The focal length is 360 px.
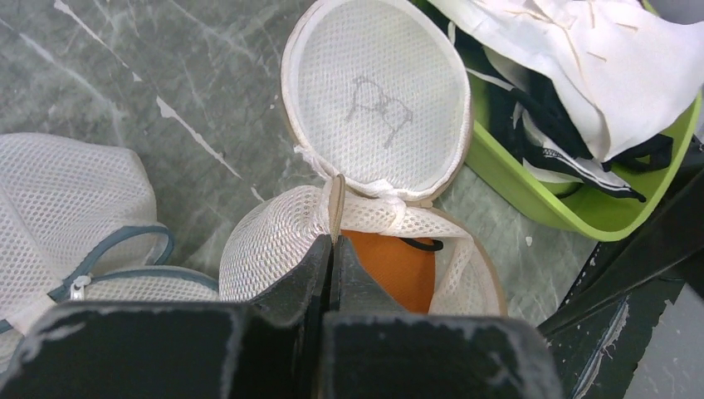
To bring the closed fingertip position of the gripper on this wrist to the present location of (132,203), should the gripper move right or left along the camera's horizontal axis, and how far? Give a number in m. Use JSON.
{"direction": "left", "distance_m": 0.141}

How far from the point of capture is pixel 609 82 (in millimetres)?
292

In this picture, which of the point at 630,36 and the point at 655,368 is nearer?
the point at 630,36

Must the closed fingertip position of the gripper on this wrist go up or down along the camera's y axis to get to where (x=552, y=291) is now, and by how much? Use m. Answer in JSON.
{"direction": "down", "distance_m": 0.080}

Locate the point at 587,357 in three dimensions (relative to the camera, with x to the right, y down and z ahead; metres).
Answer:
(0.254, 0.167, 0.381)

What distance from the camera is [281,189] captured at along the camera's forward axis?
32.5 centimetres

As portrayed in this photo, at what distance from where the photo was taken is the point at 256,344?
3.8 cm

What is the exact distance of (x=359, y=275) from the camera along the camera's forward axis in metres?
0.099

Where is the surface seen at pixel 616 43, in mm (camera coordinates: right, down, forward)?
(231, -138, 309)

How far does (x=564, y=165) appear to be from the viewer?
1.009 ft

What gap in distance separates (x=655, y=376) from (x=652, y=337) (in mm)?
41

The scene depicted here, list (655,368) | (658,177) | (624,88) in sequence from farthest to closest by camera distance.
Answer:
(655,368) → (658,177) → (624,88)

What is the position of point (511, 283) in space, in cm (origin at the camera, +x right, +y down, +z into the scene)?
(16.9, 8.6, 37.4)

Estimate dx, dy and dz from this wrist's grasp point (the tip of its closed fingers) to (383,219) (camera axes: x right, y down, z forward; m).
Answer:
(0.027, -0.007, 0.079)

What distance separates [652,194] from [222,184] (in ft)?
1.332

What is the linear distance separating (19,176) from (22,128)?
0.070 meters

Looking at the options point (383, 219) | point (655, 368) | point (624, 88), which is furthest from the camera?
point (655, 368)

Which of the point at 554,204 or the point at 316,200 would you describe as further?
the point at 554,204

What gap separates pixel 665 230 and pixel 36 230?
35.3 centimetres

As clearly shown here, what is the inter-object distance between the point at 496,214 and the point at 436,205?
7.3cm

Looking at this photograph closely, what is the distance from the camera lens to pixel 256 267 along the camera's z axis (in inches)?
7.21

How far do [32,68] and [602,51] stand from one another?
1.553ft

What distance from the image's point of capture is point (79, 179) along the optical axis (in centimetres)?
24.3

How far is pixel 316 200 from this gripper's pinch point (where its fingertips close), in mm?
52

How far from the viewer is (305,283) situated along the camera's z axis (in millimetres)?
92

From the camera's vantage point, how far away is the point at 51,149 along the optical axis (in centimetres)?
23.8
